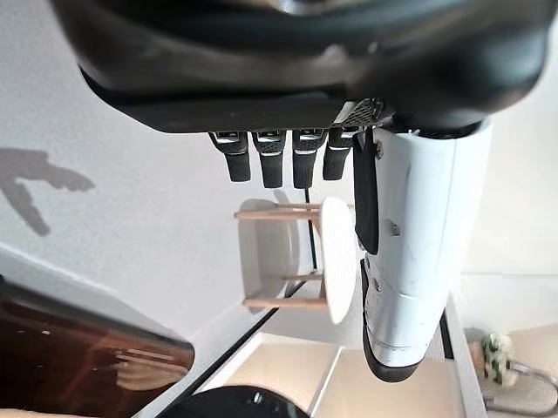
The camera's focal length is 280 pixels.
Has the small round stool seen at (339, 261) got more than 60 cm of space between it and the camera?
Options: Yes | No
Yes
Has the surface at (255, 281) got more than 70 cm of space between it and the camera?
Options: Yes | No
Yes
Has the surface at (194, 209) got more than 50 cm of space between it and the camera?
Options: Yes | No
Yes
